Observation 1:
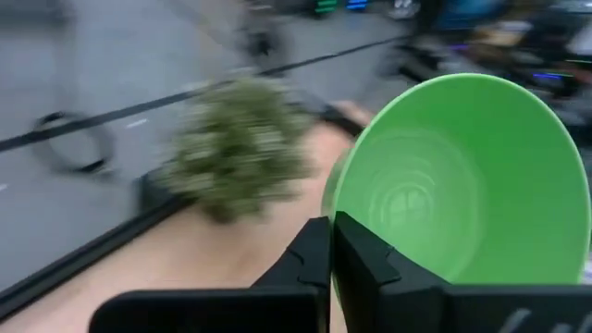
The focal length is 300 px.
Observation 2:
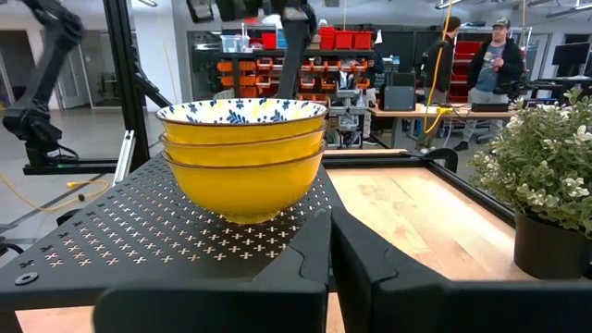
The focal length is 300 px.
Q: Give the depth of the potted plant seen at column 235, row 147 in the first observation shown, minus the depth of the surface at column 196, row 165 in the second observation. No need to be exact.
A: 13 cm
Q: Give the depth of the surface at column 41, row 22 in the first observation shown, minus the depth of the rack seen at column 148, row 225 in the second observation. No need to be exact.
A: 185 cm
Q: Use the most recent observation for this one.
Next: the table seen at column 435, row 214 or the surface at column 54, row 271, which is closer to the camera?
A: The surface at column 54, row 271
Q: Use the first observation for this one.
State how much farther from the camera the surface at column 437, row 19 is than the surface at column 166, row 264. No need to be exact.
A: 57 cm
